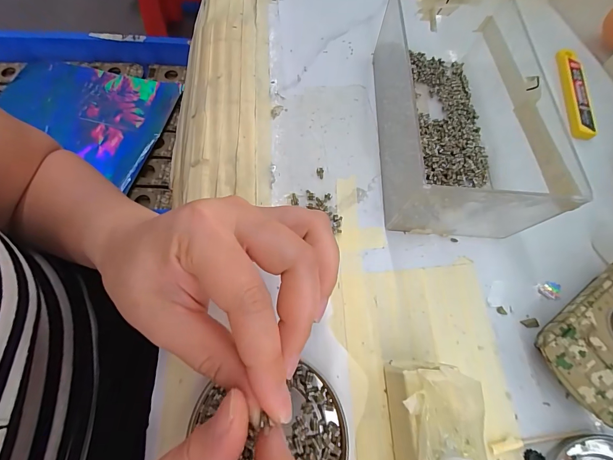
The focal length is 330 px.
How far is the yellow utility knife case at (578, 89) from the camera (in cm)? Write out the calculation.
Endpoints: (565, 49), (585, 140)
Physical size: about 8.2 cm
Apparent size = sqrt((585 - 565)^2 + (140 - 49)^2) = 93 px
Depth = focal length * physical size / apparent size = 330 * 8.2 / 93 = 29.1 cm
